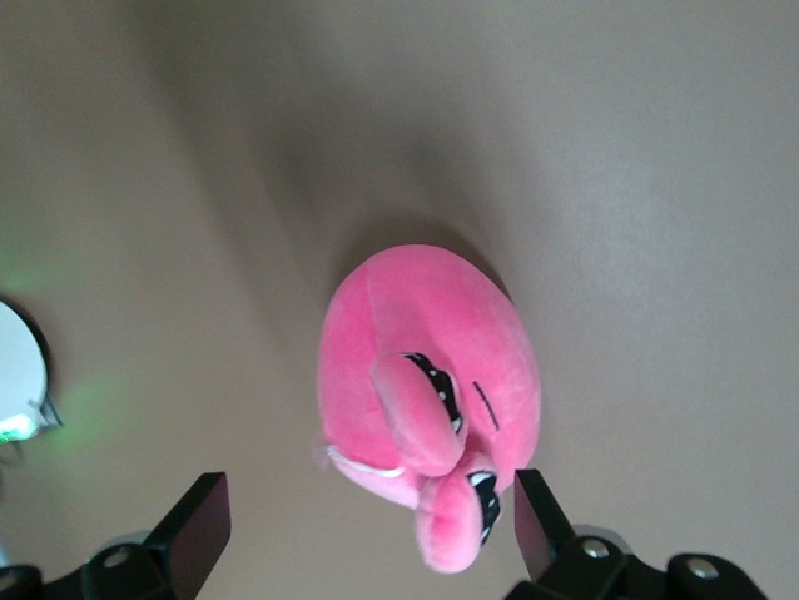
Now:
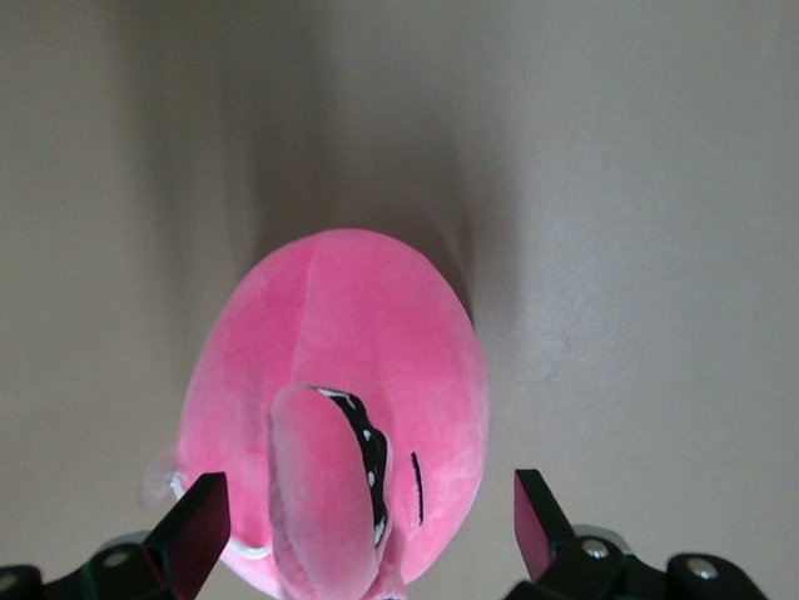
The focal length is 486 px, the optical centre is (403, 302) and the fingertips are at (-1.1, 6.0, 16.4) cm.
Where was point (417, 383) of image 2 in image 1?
[462, 335]
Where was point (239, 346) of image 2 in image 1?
[340, 351]
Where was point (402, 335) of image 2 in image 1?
[441, 307]
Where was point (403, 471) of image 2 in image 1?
[470, 394]
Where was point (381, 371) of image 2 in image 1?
[434, 335]
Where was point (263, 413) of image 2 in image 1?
[368, 382]
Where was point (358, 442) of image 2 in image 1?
[427, 376]
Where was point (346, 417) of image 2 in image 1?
[415, 363]
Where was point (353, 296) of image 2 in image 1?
[401, 293]
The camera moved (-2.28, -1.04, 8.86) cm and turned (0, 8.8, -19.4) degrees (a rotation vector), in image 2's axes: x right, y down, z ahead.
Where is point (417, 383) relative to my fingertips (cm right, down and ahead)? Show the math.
Same point in image 1: (462, 335)
Lens distortion: small
Corrected for the turn = (462, 335) rotated by (0, -8.8, 19.4) degrees = (374, 340)
Disparity in x = 374 − 417 = -43 px
Pixels from centre = 374 − 403 = -29 px
Depth = (focal length × move right − pixels from centre × move ahead) / disparity = (486 × (-2.28) − (-29) × 8.86) / (-43) = (-1108.08 − (-256.94)) / (-43) = -851.14 / (-43) = 19.8 cm
Right of the camera = (x − centre x) × depth / focal length = (417 − 403) × 19.8 / 486 = 0.6 cm
Down from the camera = (y − centre y) × depth / focal length = (383 − 302) × 19.8 / 486 = 3.3 cm
From the fingertips = (right, down, depth) − fingertips = (0.6, 3.3, 19.8) − (-1.1, 6.0, 16.4) = (1.7, -2.7, 3.4) cm
Between the fingers? no
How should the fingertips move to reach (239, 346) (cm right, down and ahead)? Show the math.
Same point in image 1: (340, 351)
Lens distortion: small
Corrected for the turn = (340, 351) rotated by (0, -8.8, 19.4) degrees = (250, 315)
Disparity in y = 315 − 346 = -31 px
Pixels from centre = 315 − 302 = 13 px
Depth = (focal length × move down − pixels from centre × move ahead) / disparity = (486 × (-1.04) − 13 × 8.86) / (-31) = (-505.44 − 115.18) / (-31) = -620.62 / (-31) = 20.0 cm
Right of the camera = (x − centre x) × depth / focal length = (239 − 403) × 20.0 / 486 = -6.7 cm
Down from the camera = (y − centre y) × depth / focal length = (346 − 302) × 20.0 / 486 = 1.8 cm
From the fingertips = (right, down, depth) − fingertips = (-6.7, 1.8, 20.0) − (-1.1, 6.0, 16.4) = (-5.6, -4.2, 3.6) cm
Between the fingers? no
